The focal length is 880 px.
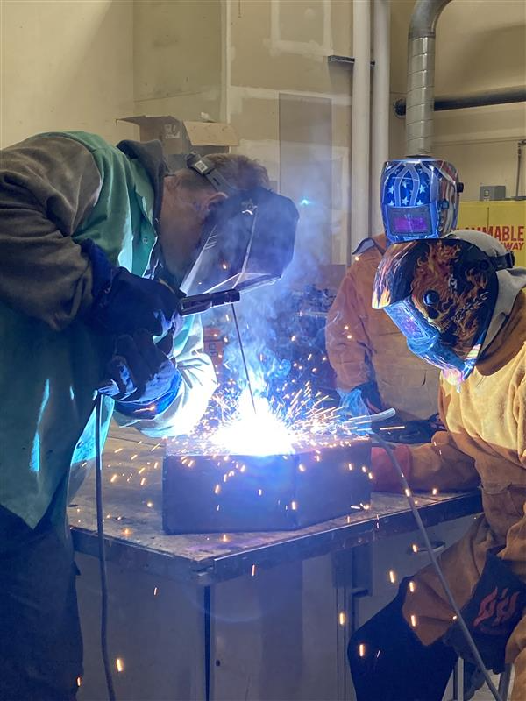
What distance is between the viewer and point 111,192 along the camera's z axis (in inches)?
68.7

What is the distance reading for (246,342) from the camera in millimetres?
4492

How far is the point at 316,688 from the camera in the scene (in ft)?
7.68

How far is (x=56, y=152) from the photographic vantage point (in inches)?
65.4

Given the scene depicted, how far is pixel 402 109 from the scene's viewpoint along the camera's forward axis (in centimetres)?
636

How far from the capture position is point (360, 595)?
2.43 meters

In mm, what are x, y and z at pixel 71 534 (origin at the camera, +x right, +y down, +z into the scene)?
(-419, 404, 1917)

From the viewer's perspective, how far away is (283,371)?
14.3 feet

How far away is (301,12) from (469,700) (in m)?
4.32

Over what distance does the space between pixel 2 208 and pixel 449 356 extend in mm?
1104

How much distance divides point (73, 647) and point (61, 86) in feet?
13.1

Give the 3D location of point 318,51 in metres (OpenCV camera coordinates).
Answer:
(0.36, -1.95, 5.71)

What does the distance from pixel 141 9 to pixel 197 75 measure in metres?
0.59

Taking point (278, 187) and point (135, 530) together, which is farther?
point (278, 187)

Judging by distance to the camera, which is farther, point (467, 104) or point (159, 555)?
point (467, 104)

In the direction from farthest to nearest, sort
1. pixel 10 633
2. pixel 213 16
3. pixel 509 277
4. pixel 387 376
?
pixel 213 16 → pixel 387 376 → pixel 509 277 → pixel 10 633

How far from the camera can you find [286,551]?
1834 mm

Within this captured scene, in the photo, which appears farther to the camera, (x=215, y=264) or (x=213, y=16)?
(x=213, y=16)

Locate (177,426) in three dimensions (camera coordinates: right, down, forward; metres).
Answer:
(-0.22, 0.19, 2.21)

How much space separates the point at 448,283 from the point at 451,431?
0.50 meters

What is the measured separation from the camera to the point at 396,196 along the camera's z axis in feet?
9.73

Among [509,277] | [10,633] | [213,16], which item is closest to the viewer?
[10,633]

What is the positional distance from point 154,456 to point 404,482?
813mm
